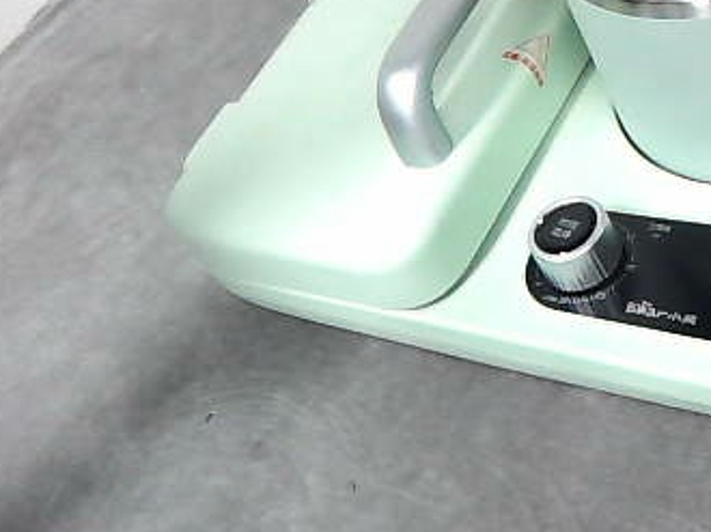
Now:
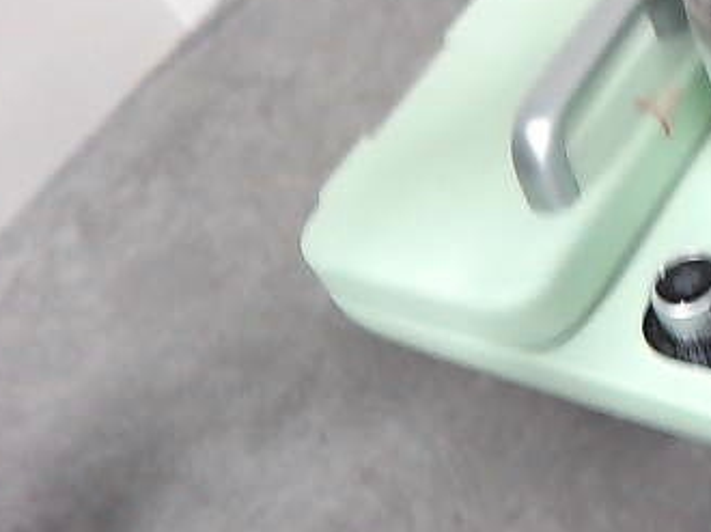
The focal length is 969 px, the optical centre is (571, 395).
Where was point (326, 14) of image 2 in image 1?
out of view
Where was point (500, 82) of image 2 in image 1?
[369, 37]
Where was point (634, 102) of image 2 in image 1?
[503, 51]
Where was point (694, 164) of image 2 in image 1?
[570, 113]
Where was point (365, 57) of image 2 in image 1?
[232, 22]
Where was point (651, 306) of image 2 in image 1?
[533, 257]
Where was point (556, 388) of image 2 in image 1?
[445, 345]
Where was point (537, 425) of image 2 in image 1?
[430, 385]
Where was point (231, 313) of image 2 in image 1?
[104, 293]
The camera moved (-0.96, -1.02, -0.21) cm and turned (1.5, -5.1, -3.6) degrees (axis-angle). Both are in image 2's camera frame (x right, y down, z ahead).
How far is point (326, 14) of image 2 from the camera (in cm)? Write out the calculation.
Match in image 1: out of view, so can't triangulate
Depth by eye ≈ 82.5 cm
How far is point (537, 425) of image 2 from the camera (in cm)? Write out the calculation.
Match in image 1: (430, 385)
Lens distortion: small
Without the rotation = (430, 385) rotated by (-1.5, 5.1, 3.6) degrees = (517, 404)
Parallax in y = 404 − 425 = -21 px
Pixels from centre = 404 − 395 = 9 px
Depth = (focal length × move down − pixels from centre × move ahead) ÷ parallax = (969 × (-1.02) − 9 × (-0.21)) ÷ (-21) = (-988.38 − (-1.89)) ÷ (-21) = -986.49 ÷ (-21) = 47.0 cm
